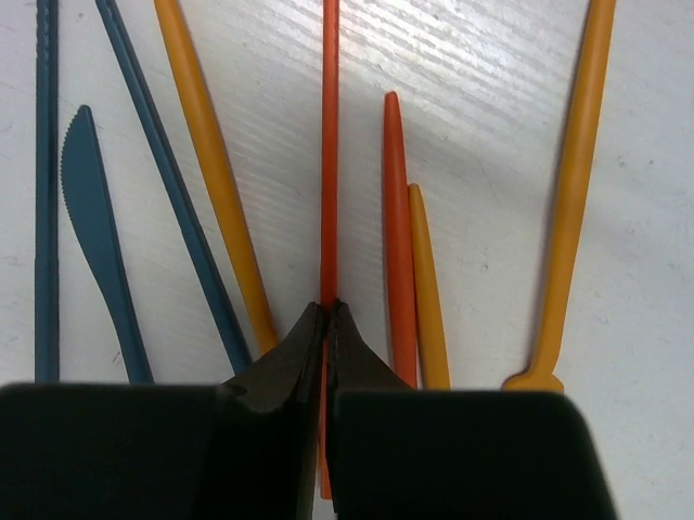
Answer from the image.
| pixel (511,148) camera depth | 13 cm. |
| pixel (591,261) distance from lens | 14 cm. |
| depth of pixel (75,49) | 12 cm. |
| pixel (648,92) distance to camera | 12 cm. |
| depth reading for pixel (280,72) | 12 cm. |
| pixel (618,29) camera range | 12 cm. |
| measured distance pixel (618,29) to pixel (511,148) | 4 cm. |
